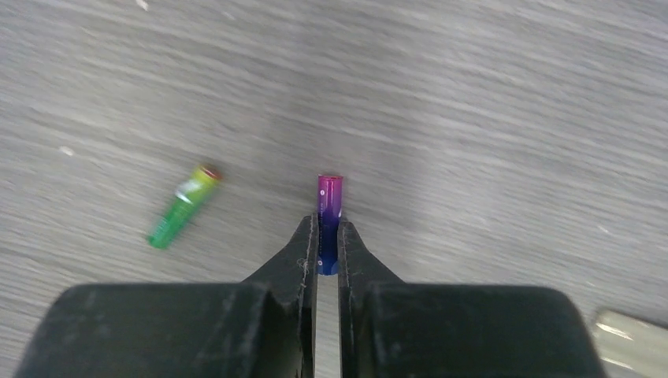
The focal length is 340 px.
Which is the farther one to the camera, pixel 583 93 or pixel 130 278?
pixel 130 278

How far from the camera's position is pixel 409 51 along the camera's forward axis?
0.455ft

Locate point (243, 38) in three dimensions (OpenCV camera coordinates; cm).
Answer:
(-3.8, -6.3, 14.0)

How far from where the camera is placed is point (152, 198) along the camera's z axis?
0.154 metres

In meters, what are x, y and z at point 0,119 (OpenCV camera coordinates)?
(-0.148, -0.031, 0.149)

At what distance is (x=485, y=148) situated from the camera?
0.145 metres

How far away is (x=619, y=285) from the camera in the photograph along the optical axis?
0.154 m

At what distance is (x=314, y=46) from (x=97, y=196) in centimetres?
11.9

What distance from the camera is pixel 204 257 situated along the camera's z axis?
0.158m

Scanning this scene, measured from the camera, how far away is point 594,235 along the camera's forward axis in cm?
15.0

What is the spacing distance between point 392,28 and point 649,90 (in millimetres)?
108

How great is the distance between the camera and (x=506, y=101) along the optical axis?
0.141 m

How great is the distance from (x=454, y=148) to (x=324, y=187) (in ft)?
0.190

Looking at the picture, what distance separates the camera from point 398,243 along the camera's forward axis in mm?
154

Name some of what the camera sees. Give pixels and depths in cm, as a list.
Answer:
- purple battery (329, 198): 14.2 cm
- green battery (183, 206): 14.4 cm

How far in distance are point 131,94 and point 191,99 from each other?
27mm
